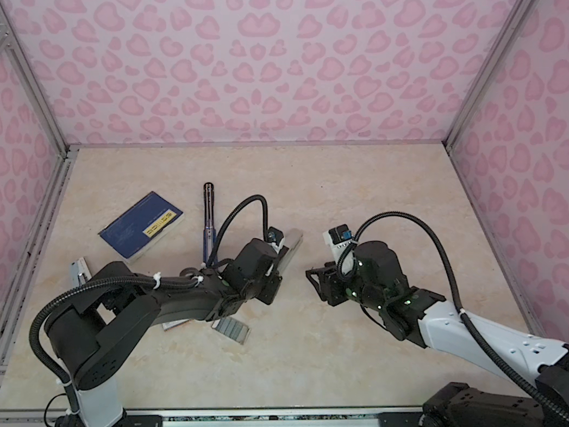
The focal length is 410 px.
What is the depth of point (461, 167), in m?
1.230
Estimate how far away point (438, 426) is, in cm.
65.4
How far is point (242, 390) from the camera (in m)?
0.805
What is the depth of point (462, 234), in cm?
103.7
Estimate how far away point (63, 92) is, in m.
1.112
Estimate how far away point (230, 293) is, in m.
0.674
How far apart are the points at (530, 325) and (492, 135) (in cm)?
47.9
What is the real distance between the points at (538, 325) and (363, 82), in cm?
71.2
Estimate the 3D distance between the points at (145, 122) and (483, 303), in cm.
98.3
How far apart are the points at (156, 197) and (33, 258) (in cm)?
33.5
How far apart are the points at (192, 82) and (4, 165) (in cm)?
51.3
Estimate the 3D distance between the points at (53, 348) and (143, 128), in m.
0.819
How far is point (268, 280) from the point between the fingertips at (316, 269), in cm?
12.2
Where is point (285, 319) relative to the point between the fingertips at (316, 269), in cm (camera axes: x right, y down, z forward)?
-6.6, 11.1, 1.2
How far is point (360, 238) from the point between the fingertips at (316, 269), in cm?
15.4
